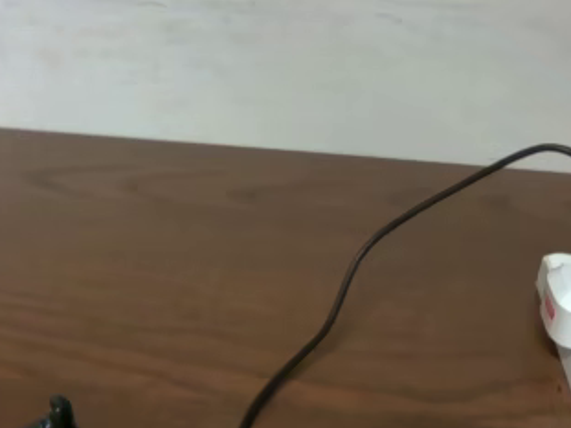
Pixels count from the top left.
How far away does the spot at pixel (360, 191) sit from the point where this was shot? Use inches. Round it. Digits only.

21

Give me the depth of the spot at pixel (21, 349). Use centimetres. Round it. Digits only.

37

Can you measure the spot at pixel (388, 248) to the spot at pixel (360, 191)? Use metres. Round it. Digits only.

0.10

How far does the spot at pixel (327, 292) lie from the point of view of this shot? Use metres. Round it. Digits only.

0.41

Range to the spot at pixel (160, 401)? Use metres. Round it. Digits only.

0.33

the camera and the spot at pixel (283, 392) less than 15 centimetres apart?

Nope.

